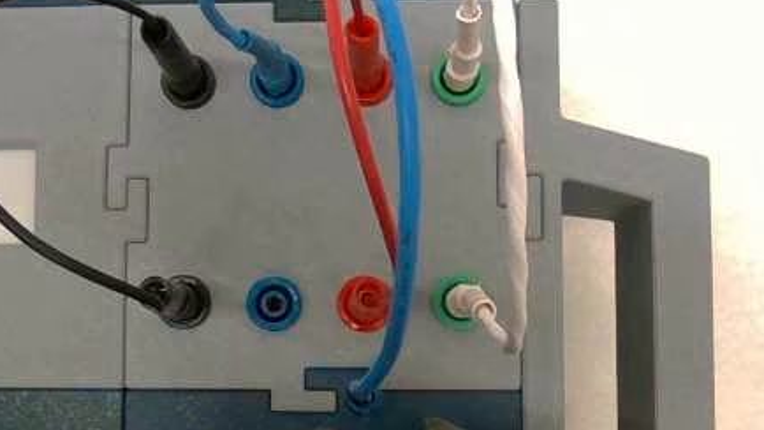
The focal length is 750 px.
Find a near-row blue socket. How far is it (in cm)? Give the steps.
Pixel: (273, 302)
Endpoints: (245, 303), (301, 303)
Size in pixels = 301 − 245 = 56 px
Physical size ≈ 1.4 cm
Distance = focal length × physical size / size in pixels = 750 × 1.4 / 56 = 18.8 cm
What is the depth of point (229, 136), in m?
0.192
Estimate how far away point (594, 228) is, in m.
0.243
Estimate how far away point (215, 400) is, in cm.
18.8
